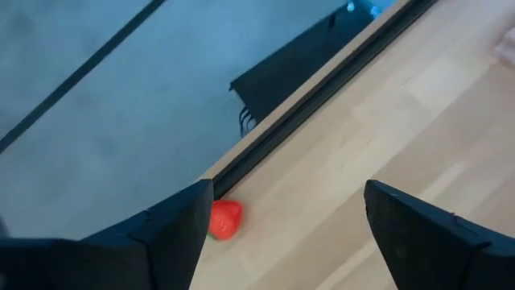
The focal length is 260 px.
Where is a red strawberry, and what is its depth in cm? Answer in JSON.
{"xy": [228, 209], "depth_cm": 28.1}
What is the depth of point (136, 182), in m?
1.216
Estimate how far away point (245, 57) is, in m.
1.295
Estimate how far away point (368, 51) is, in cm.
32.7
